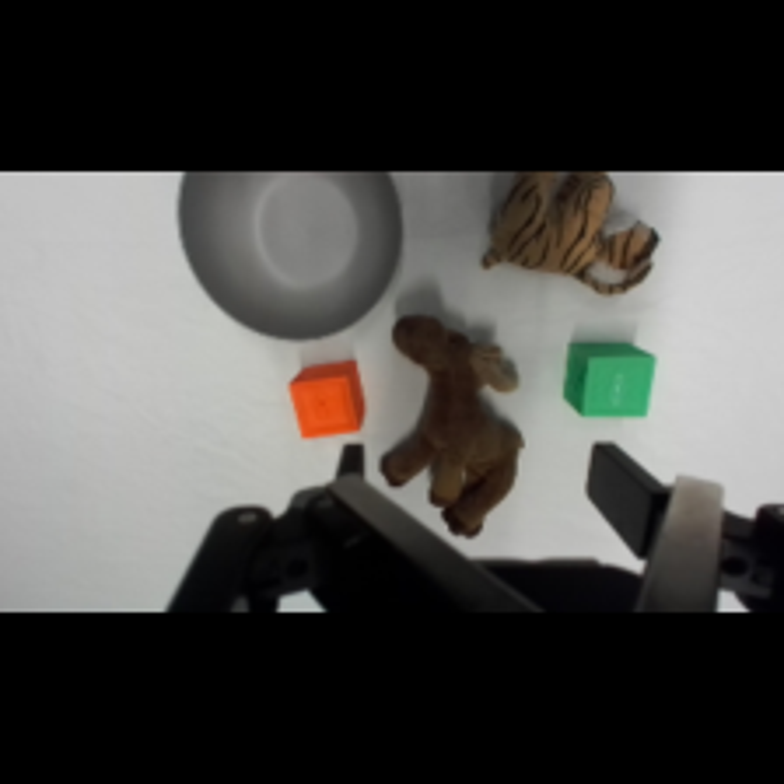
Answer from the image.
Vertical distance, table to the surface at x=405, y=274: 0 inches
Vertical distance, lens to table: 16 inches
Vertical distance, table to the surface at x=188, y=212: 2 inches
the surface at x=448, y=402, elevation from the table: 2 inches
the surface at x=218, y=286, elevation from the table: 2 inches
